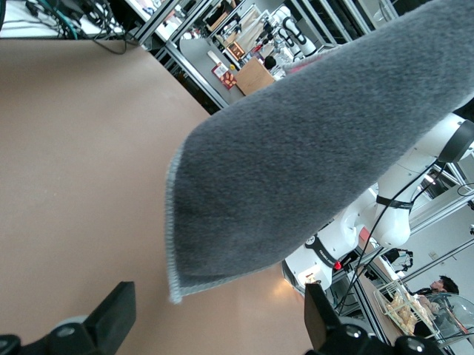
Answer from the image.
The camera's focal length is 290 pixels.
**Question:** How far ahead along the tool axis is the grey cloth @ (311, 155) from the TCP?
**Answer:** 12 millimeters

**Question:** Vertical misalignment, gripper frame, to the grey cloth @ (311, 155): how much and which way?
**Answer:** up: 76 millimeters

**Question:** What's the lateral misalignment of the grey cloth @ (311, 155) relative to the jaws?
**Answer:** right: 53 millimeters

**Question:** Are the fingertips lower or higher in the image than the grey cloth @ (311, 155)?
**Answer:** lower

